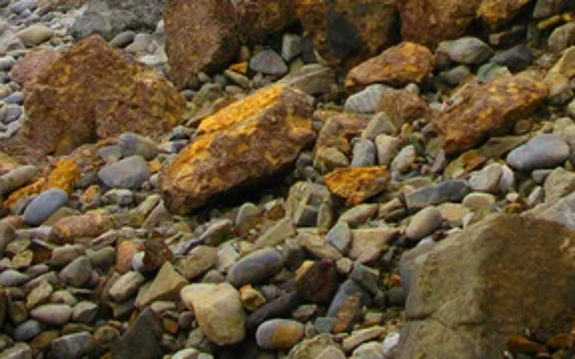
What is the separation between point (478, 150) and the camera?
3937mm

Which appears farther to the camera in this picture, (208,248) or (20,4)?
(20,4)

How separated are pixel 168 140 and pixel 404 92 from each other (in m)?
1.13

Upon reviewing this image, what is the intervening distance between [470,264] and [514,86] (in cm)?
152

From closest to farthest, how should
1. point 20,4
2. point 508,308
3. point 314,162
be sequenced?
point 508,308 → point 314,162 → point 20,4

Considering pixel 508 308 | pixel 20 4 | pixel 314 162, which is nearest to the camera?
pixel 508 308

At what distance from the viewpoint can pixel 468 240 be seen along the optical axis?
2747 mm

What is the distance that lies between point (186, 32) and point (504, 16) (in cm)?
174

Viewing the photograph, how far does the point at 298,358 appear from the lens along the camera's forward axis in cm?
325

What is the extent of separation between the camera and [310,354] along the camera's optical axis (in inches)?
128

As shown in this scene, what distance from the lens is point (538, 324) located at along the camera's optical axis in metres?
2.58

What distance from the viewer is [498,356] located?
2.50 meters

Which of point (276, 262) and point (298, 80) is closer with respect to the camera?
point (276, 262)

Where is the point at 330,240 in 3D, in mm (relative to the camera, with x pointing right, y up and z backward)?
(128, -184, -3586)

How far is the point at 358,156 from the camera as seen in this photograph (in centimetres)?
411

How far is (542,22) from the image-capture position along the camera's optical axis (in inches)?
181

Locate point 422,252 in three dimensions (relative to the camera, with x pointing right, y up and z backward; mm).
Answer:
(375, -203, -3338)

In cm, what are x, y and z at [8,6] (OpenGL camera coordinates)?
(-215, 133, -882)

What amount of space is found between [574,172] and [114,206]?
1.74 meters

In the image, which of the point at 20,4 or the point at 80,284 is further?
the point at 20,4

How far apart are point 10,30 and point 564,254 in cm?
604

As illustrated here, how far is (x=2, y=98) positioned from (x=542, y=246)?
4.37 meters

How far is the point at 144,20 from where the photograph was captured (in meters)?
6.83
